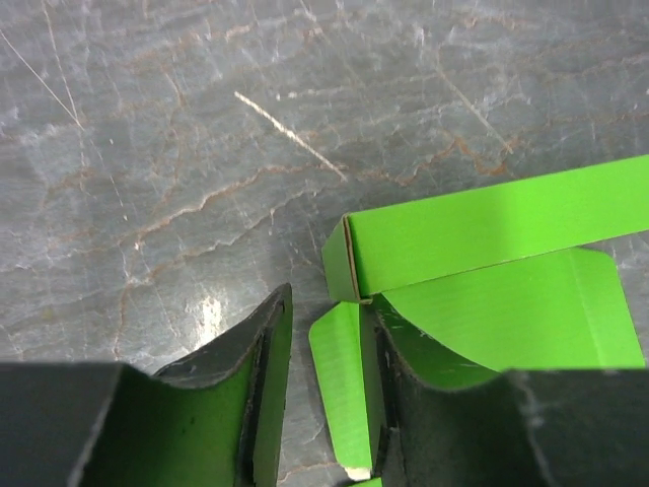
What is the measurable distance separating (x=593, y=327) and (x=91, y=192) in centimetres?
25.0

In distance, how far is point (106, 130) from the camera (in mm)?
187

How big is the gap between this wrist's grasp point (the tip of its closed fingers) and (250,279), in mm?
49

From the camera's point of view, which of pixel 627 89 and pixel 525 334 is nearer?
pixel 525 334

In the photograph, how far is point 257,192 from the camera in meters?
0.190

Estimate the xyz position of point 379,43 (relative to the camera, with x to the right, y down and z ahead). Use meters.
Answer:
(0.026, -0.105, 0.206)

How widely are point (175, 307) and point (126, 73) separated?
116 millimetres

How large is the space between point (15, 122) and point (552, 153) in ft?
0.868

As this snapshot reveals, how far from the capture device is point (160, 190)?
185 millimetres

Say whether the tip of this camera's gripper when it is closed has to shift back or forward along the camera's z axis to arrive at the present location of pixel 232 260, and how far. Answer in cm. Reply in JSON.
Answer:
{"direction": "forward", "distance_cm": 3.5}

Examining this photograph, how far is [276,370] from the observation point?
0.331ft

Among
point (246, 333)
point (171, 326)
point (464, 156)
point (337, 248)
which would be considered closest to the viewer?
point (246, 333)

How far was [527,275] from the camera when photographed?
0.196 meters

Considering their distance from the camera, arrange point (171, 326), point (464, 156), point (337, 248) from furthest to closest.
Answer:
point (464, 156) > point (171, 326) > point (337, 248)

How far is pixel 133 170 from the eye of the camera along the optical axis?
0.185m

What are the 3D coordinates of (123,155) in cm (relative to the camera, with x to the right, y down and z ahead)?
(-9.8, -4.2, 18.6)

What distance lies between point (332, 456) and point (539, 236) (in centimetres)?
13.1

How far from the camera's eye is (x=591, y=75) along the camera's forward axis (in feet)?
0.711

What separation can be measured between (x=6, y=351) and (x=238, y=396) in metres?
0.167

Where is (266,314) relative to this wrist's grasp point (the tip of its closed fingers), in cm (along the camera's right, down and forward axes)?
(-1.6, 0.0, -3.6)

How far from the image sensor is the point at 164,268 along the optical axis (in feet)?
0.594

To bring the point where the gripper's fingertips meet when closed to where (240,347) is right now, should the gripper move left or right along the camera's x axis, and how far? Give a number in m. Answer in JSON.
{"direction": "left", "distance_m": 0.018}

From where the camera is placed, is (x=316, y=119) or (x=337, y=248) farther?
(x=316, y=119)

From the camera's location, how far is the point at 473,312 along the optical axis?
7.48 inches

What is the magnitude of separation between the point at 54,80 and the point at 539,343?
265 millimetres

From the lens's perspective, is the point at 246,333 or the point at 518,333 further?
the point at 518,333

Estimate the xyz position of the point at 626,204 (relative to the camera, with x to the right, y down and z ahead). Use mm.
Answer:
(88, -12, 118)
